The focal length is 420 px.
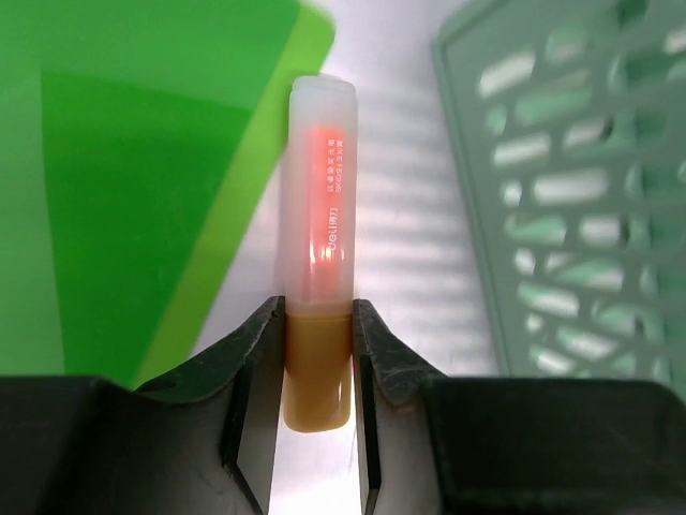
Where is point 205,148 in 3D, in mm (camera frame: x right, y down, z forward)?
(-42, -37, 136)

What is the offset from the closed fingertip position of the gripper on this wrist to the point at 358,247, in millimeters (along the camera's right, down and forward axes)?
(14, -22, 3)

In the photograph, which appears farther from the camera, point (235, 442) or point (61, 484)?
point (235, 442)

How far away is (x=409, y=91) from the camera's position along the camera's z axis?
15.1 cm

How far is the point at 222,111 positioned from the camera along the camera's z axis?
136 mm

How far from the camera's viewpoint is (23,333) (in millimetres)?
130

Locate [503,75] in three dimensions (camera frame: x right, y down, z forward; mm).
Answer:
(51, -56, 126)

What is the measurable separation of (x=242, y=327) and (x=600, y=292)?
9.9 centimetres

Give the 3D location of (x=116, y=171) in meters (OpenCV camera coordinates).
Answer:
(-0.069, -0.028, 0.132)

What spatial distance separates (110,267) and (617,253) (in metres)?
0.147

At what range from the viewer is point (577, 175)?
11.1 centimetres

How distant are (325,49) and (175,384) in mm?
118

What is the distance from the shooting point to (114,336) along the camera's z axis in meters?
0.137

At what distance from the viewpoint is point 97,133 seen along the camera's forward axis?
129 mm

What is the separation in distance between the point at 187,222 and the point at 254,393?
72 mm

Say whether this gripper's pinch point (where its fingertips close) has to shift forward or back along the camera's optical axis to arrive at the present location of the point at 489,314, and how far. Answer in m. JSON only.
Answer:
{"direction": "forward", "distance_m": 0.019}

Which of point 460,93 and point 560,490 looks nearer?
point 560,490

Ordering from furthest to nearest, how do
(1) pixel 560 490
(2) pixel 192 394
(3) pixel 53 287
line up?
(3) pixel 53 287 > (2) pixel 192 394 > (1) pixel 560 490

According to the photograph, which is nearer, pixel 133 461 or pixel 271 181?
pixel 133 461

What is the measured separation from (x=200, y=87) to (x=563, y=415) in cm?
13.7

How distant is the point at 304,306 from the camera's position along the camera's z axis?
5.15 inches

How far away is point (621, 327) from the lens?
11.1cm

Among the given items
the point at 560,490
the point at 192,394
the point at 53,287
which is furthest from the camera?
the point at 53,287

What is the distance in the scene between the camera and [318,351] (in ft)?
0.435

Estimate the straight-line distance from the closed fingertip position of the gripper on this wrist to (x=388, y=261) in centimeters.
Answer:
3.1

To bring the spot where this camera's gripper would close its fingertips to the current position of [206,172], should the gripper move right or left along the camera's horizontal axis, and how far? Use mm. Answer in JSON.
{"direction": "left", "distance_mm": 37}

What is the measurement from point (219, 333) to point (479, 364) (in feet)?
0.338
